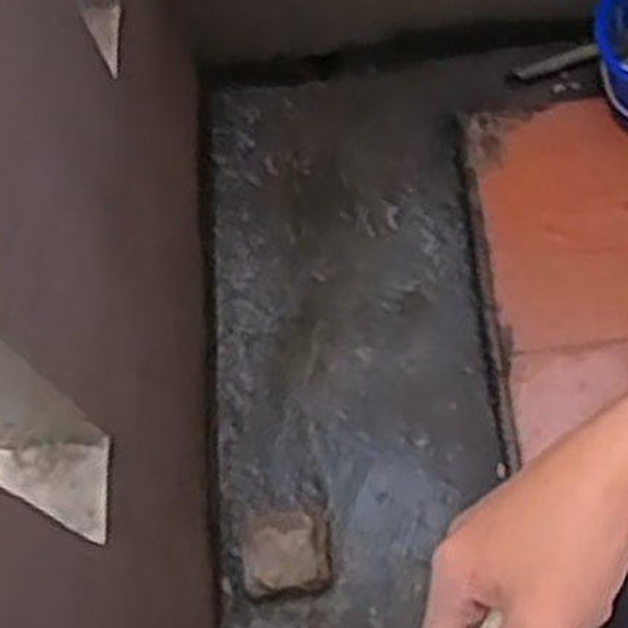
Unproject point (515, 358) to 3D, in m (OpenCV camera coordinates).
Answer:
(0.295, 0.066, 1.685)

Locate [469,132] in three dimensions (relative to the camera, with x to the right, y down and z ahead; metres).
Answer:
(0.247, -0.288, 1.806)

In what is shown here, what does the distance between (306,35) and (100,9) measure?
572mm

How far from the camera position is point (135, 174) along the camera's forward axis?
1401 mm

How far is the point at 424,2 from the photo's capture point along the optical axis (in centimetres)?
179.8

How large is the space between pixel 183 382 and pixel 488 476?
1.458ft

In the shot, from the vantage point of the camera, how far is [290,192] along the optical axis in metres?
1.861

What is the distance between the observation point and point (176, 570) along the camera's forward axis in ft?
4.837

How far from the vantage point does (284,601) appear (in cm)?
161.3

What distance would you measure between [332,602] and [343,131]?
0.752 metres

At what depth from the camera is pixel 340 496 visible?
1654 mm

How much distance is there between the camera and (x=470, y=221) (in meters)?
1.778

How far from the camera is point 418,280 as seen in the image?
173.9cm

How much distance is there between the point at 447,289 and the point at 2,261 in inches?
35.71

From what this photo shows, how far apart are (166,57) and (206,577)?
0.696m

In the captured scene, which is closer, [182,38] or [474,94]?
[182,38]

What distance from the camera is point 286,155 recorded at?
1.887 meters

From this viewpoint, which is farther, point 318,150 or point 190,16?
point 318,150

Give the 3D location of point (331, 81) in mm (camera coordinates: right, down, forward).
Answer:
(28, -391, 1919)

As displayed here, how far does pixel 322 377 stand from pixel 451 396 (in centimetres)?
19.1
